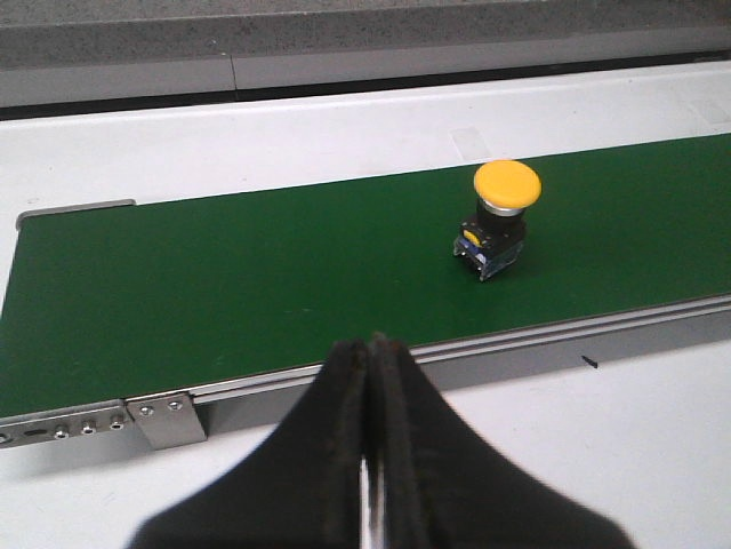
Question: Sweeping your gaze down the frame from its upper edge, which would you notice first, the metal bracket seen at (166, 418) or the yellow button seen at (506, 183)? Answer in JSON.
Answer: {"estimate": "the yellow button"}

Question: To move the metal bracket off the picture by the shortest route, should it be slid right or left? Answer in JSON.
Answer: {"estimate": "left"}

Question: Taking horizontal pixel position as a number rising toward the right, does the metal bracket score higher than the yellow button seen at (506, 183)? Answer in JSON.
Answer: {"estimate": "no"}

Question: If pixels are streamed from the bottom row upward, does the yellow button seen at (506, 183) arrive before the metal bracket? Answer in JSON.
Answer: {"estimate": "no"}

